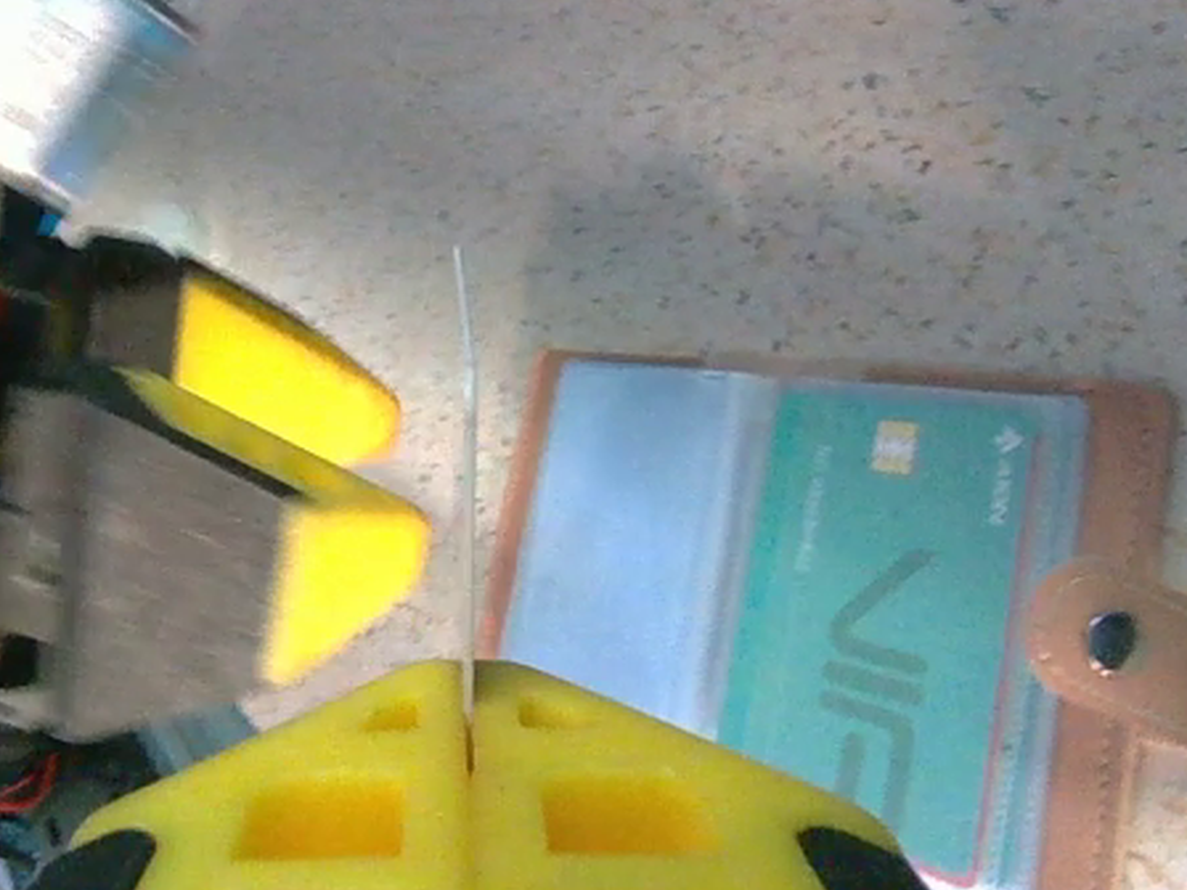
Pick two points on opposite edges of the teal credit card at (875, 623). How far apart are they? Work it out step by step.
True size ≈ 5.4 cm
Edge pixels: (742, 601), (1004, 645)
Apparent size = √((1004 - 742)² + (645 - 601)²) = 266 px
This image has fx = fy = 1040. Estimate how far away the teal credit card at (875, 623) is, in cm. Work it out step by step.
Distance from the camera = focal length × true size / apparent size = 1040 × 5.4 / 266 = 21.1 cm
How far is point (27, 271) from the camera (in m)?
0.213
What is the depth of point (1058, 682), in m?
0.155
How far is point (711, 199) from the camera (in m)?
0.280
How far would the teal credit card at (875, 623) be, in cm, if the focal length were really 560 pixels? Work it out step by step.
Distance from the camera = focal length × true size / apparent size = 560 × 5.4 / 266 = 11.4 cm
